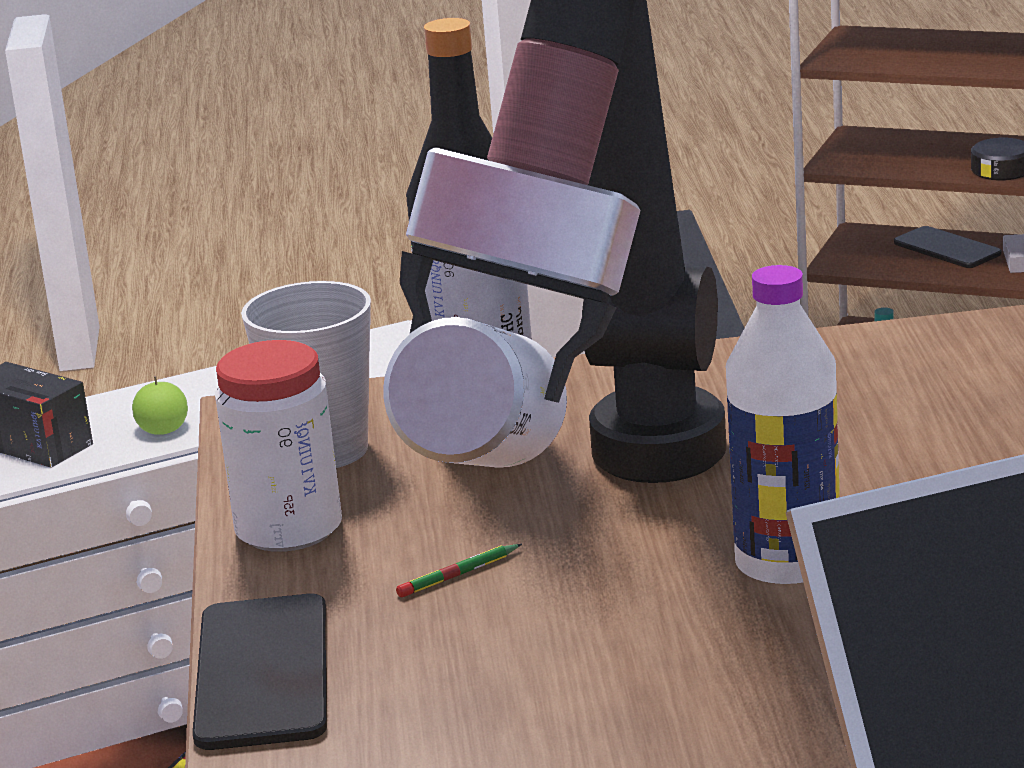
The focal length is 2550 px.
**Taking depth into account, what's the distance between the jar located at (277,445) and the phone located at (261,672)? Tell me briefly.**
I get 0.17 m.

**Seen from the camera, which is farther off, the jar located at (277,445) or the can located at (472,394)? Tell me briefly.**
The jar lies farther out.

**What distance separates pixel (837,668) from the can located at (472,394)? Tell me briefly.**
They're about 0.23 m apart.

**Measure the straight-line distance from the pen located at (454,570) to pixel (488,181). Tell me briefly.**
Approximately 0.36 m.

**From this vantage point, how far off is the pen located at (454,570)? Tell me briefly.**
Roughly 1.61 m from the viewpoint.

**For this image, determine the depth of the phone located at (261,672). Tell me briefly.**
The depth is 1.51 m.

